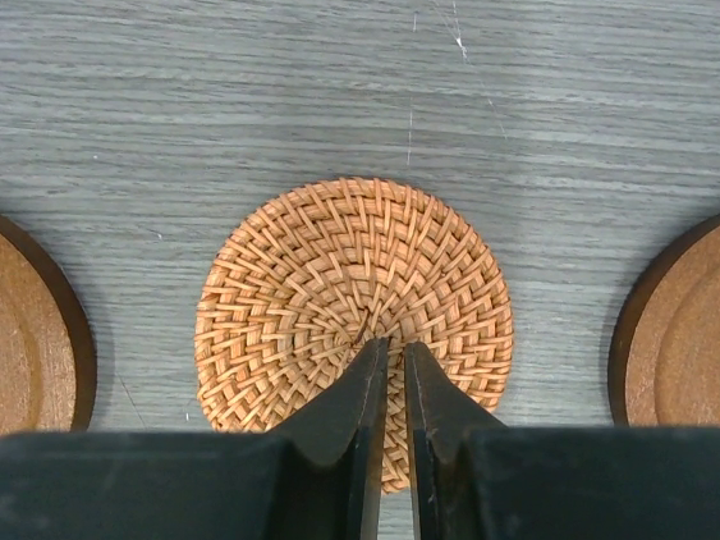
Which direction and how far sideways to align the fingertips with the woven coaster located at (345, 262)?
14 millimeters left
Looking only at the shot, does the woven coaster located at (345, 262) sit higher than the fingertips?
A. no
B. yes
B
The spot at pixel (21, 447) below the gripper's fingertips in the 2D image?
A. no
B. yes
B
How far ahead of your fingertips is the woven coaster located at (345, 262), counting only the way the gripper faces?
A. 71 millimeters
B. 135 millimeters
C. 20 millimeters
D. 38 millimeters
C
